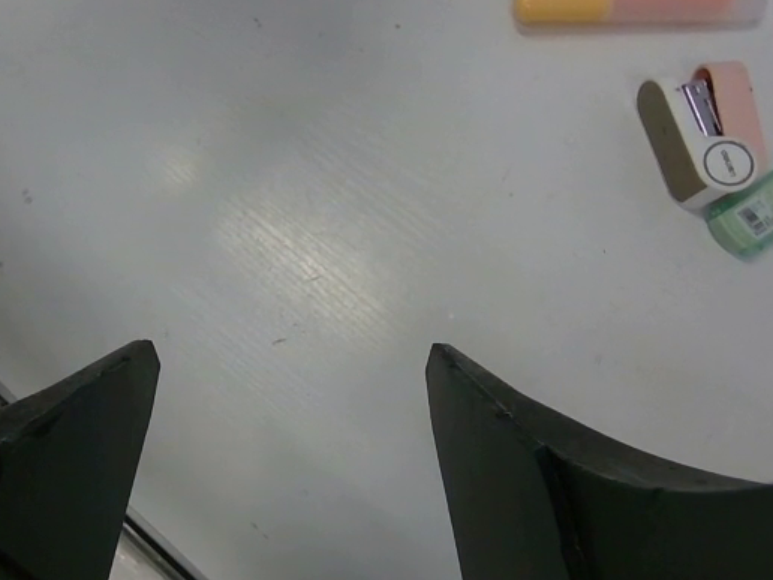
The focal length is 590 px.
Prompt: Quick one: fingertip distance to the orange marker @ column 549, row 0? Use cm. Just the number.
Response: 24.4

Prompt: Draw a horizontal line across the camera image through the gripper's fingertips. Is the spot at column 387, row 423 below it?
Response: yes

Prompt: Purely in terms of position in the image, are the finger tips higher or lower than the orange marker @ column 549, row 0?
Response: lower

